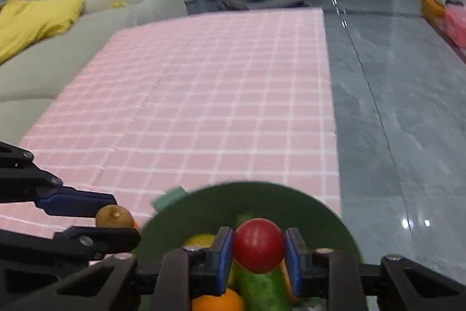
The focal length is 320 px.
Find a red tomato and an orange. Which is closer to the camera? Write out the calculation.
Red tomato: at (258, 239), depth ≈ 14.1 cm
Orange: at (227, 304), depth ≈ 21.9 cm
Compare the depths: 14.1 < 21.9
Answer: red tomato
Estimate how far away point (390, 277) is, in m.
0.081
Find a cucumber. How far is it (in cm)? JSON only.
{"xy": [265, 293], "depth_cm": 22.8}
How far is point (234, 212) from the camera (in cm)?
29.9
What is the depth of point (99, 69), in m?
0.731
